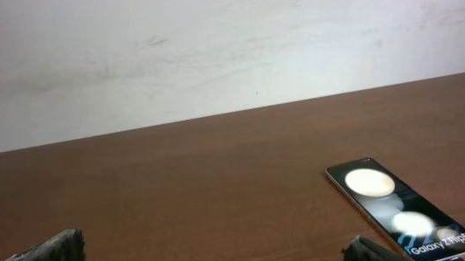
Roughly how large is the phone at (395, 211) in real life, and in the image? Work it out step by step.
True size ≈ 16.6 cm
Edges: (334, 165), (455, 256)
Size in the image = √((455 − 334)² + (256 − 165)²) = 151 px
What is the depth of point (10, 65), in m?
0.539
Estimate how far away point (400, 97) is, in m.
0.576
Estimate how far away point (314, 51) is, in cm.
58.4
